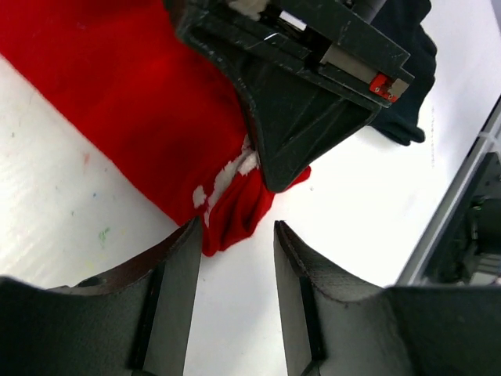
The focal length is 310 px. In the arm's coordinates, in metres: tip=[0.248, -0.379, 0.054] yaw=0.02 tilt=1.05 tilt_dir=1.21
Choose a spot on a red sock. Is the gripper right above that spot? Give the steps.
Red sock: at (117, 94)
Going straight down, the gripper lands at: (209, 223)
Error right in the picture ≈ -0.052 m
Error up in the picture ≈ 0.066 m
Picture right, in the arm's axes = (cos(yaw), sin(yaw)) = (cos(0.02), sin(0.02)) = (1.000, 0.020)
Picture up, in the arm's axes = (-sin(yaw), cos(yaw)) = (-0.020, 1.000)
Move = error right × picture right + error up × picture up = -0.052 × (1.000, 0.020) + 0.066 × (-0.020, 1.000) = (-0.053, 0.065) m
Goal = tip + move = (0.248, -0.379) + (-0.053, 0.065) = (0.195, -0.314) m
Length of the move = √((-0.053)² + 0.065²) = 0.084 m
Lined up (within 0.02 m)? 0.084 ≥ 0.02, so no
